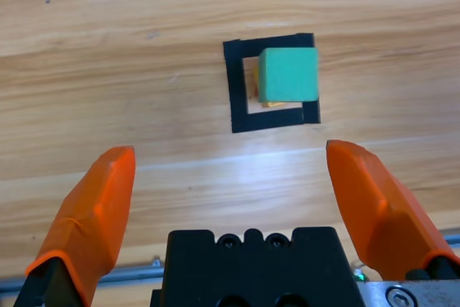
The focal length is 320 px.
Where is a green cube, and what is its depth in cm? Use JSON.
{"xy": [288, 71], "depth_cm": 29.2}
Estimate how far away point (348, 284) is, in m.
0.066
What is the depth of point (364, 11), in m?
0.361
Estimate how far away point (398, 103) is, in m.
0.369
